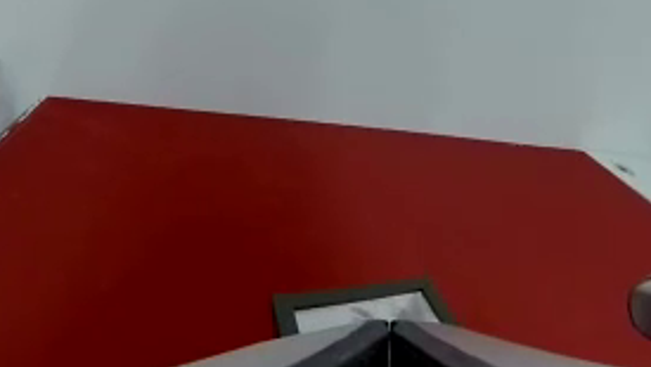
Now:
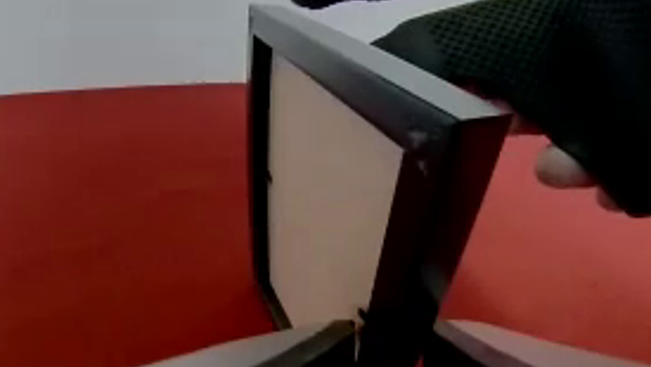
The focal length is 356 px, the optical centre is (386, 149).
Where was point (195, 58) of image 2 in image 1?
[286, 96]
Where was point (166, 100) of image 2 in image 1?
[249, 130]
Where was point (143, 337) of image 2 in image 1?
[215, 296]
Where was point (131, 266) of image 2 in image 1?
[213, 252]
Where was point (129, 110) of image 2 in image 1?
[220, 134]
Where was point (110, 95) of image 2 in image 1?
[206, 119]
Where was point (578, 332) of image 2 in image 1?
hidden
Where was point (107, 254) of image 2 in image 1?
[198, 241]
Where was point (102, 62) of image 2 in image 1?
[203, 91]
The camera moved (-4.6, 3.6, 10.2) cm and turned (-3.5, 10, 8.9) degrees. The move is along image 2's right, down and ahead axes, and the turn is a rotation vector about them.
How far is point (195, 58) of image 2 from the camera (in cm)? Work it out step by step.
In image 1: (286, 96)
Lens distortion: too large to triangulate
Estimated depth ≈ 42.2 cm
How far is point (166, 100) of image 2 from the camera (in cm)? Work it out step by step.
In image 1: (249, 130)
Lens distortion: too large to triangulate
Estimated depth ≈ 37.6 cm
